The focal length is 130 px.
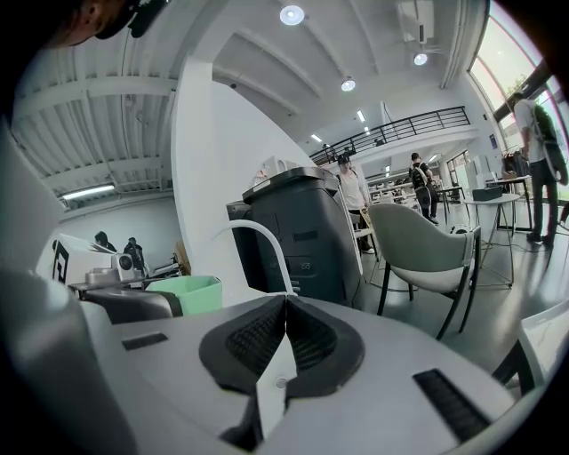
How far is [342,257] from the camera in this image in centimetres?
64.1

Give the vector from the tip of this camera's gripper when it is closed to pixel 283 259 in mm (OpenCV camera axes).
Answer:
(-1, 24, 218)

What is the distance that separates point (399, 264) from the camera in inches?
16.89

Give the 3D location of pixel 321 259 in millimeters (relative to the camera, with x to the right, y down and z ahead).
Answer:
(170, 152, 628)

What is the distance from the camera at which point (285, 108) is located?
4.131 metres

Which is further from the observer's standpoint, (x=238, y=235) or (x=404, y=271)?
(x=238, y=235)

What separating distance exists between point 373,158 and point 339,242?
4.949 meters

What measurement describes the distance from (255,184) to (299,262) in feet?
1.575

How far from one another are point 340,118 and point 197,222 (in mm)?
6183

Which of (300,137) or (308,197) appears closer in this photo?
(308,197)

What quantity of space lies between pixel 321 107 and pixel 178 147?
19.350ft

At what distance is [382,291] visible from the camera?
70.4 centimetres

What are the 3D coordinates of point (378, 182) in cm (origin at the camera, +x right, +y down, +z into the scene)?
(332.8, -166.4, 416.9)

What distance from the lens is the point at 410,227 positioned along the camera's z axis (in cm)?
34.2

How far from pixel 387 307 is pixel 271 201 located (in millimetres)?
1127

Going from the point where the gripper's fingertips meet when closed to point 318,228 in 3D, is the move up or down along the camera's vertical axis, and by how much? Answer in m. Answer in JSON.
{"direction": "up", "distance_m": 0.052}

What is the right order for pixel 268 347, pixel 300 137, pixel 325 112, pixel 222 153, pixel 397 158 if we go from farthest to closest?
pixel 300 137 > pixel 325 112 > pixel 397 158 > pixel 222 153 > pixel 268 347

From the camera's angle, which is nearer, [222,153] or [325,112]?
[222,153]

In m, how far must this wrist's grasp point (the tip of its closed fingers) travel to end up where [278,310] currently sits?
0.019

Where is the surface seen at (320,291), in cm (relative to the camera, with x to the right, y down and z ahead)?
(17.8, 32.6, 65.2)

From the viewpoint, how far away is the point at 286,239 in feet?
2.304

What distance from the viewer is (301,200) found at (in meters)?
0.625

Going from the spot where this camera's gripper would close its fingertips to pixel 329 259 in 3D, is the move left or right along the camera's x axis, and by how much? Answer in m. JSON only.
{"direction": "right", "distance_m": 0.215}

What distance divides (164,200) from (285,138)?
3259 millimetres

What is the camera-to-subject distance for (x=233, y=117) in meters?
1.678

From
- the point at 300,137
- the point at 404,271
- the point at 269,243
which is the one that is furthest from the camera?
the point at 300,137

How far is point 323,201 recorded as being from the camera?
61.4 cm
